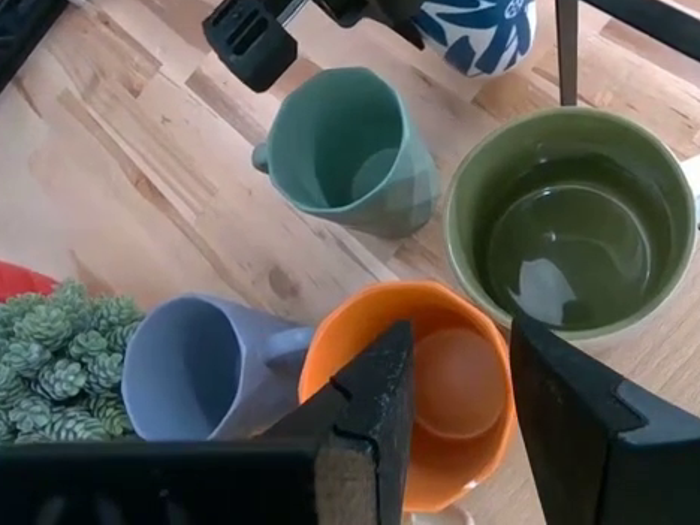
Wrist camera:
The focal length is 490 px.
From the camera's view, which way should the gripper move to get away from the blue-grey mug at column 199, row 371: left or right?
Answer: right
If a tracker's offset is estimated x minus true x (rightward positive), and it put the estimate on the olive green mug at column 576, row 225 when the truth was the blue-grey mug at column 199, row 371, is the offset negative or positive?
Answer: positive
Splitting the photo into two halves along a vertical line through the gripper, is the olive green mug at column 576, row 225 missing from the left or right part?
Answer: left
